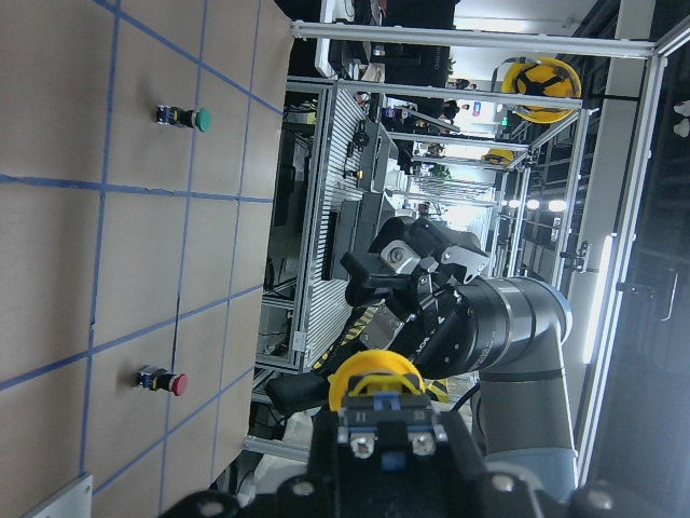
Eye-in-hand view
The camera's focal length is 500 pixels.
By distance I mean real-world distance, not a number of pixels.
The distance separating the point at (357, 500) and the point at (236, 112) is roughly 108cm.
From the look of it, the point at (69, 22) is 61cm from the camera.
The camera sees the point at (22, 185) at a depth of 57cm.
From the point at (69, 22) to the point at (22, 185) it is 21cm.
